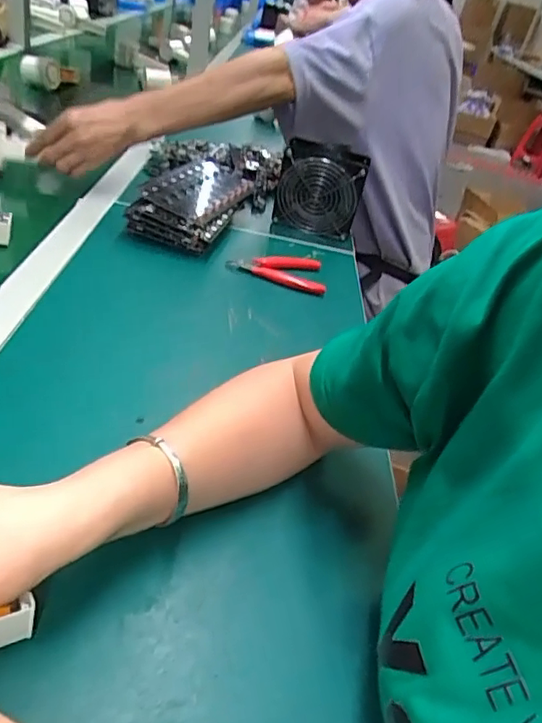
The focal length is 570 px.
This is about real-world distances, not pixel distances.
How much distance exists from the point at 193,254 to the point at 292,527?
409 millimetres

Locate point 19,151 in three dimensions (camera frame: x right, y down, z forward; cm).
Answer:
(-35.1, -29.2, 79.4)

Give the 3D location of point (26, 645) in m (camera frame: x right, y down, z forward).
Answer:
(-0.130, 0.152, 0.304)

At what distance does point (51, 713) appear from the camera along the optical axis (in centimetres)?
28.5

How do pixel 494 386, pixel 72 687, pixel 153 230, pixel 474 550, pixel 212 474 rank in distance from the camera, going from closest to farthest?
pixel 474 550
pixel 494 386
pixel 72 687
pixel 212 474
pixel 153 230

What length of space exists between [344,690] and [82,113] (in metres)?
0.702

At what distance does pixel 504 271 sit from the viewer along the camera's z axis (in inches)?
10.39

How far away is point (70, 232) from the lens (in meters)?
0.701

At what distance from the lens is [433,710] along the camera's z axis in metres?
0.215

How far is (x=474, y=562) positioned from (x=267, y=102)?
2.378 feet

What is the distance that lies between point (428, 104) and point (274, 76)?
0.360 metres

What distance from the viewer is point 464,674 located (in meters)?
0.216

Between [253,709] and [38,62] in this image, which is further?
[38,62]

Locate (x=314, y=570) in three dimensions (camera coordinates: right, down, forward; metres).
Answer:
(0.029, 0.139, 0.379)

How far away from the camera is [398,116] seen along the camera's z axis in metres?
0.966

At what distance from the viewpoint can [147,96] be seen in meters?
0.749

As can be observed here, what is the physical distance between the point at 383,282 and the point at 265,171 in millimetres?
330

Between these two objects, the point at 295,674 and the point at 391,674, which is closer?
the point at 391,674

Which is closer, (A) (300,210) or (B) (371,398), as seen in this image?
(B) (371,398)

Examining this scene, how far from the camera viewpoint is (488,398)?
0.875 ft

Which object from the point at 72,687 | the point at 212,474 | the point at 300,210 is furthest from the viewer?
the point at 300,210

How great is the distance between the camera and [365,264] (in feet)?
3.632

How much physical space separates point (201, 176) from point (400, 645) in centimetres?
71.7
